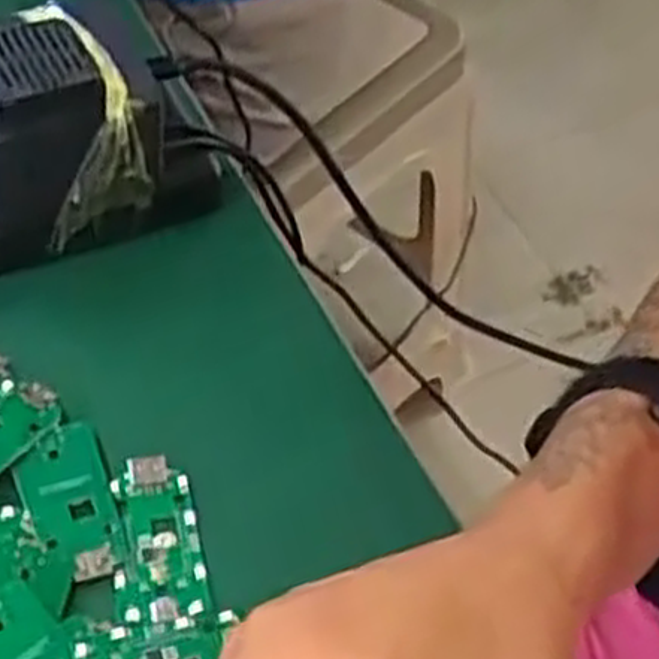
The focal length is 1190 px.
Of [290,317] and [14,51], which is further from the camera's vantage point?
[290,317]

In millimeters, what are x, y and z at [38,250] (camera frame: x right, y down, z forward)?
(-120, -33, 484)

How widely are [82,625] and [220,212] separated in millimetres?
207

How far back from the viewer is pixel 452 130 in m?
1.062

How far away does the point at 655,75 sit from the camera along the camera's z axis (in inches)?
70.15

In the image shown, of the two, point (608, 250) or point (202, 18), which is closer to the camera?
point (202, 18)

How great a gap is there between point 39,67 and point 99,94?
0.025m

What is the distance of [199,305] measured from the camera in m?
0.490

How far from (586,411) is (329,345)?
150 mm

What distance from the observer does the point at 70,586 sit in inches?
15.56

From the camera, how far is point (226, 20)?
772mm

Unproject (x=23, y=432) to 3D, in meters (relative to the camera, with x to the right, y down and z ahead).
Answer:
(-0.113, 0.038, 0.430)

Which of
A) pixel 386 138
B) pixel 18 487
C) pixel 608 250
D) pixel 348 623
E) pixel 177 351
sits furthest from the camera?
pixel 608 250

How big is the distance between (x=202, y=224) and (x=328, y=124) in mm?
424

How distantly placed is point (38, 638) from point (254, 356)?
0.157 metres

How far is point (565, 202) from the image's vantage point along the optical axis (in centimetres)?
156.7

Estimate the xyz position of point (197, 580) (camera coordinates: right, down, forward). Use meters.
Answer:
(-0.046, 0.087, 0.407)

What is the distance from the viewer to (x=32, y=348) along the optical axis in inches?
17.96

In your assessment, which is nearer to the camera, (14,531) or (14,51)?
(14,531)

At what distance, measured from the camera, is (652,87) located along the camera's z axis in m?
1.766

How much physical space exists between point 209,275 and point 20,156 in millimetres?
97

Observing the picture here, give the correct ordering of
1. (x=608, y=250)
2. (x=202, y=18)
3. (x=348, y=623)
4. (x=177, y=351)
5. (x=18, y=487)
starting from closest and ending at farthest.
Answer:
(x=348, y=623)
(x=18, y=487)
(x=177, y=351)
(x=202, y=18)
(x=608, y=250)

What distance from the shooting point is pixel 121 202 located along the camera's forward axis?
489 mm
